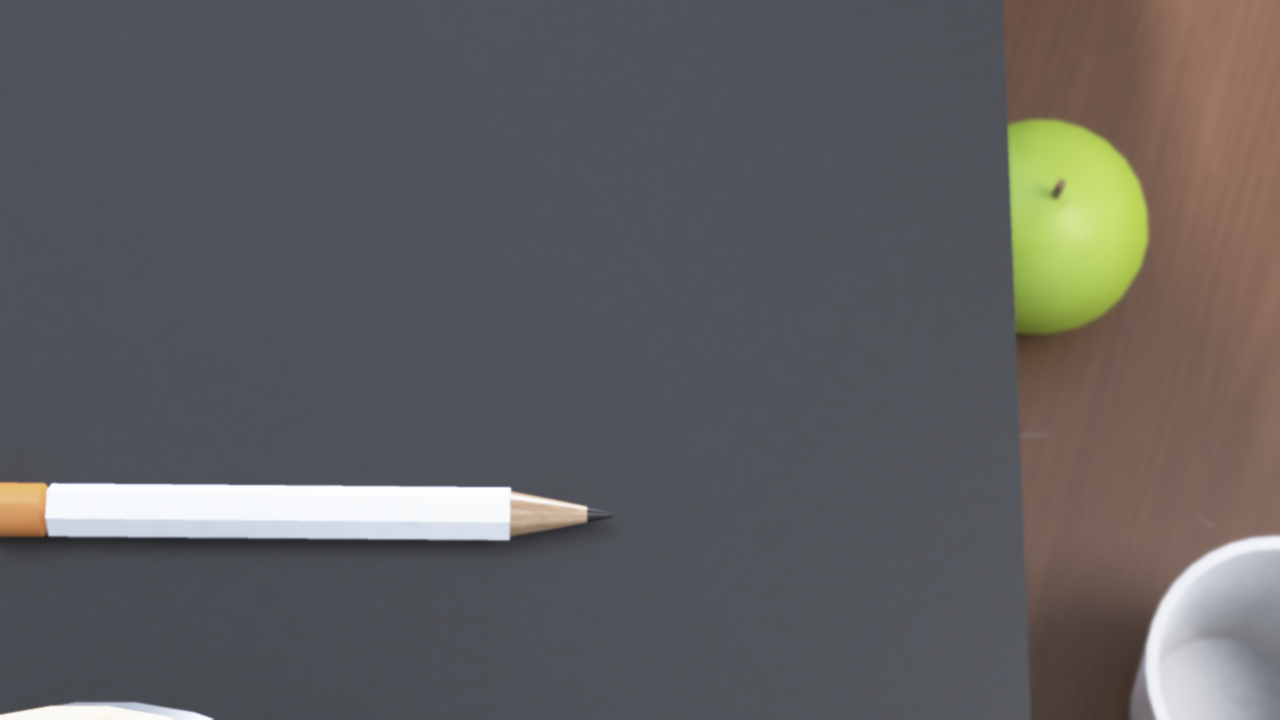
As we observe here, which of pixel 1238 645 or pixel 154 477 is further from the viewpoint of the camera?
pixel 1238 645

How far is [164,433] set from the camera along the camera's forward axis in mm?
423

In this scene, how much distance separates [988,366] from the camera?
429 mm

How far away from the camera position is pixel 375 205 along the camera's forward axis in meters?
0.433

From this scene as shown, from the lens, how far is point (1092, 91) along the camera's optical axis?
0.862m

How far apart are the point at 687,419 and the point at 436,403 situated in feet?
0.122

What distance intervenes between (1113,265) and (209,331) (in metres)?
0.420

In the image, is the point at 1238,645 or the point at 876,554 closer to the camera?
the point at 876,554

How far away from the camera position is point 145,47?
43.9 cm

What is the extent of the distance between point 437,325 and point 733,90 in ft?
0.192

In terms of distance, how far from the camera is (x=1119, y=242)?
79.7cm

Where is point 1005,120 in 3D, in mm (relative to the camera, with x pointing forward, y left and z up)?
(439, -56, 37)

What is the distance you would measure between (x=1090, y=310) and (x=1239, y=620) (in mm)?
96

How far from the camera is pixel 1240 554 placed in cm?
74.6

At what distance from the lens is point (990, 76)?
0.441 metres

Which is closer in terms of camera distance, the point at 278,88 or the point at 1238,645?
the point at 278,88

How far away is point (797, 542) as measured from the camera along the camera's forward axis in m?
0.421

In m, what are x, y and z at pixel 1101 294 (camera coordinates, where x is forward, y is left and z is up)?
(0.802, -0.129, 0.018)

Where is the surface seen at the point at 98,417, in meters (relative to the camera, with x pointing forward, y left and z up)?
(0.423, 0.080, -0.008)

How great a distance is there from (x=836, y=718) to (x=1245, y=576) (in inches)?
14.80

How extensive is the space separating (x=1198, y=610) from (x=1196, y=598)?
16 millimetres
